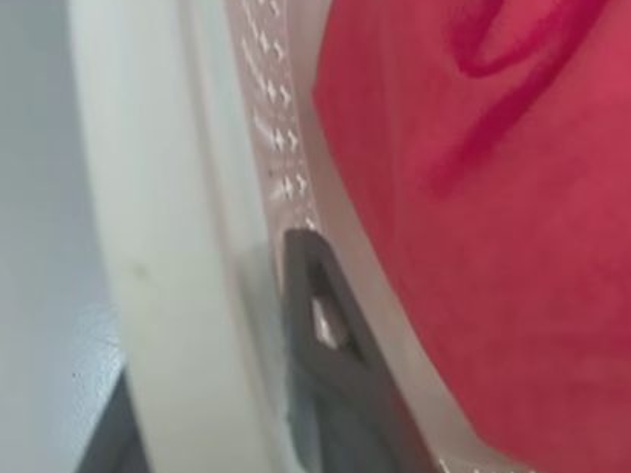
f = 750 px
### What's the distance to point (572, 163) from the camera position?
172 mm

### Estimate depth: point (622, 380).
178 mm

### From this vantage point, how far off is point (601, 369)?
180 mm

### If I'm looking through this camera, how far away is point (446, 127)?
178 mm

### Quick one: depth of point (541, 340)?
183 mm

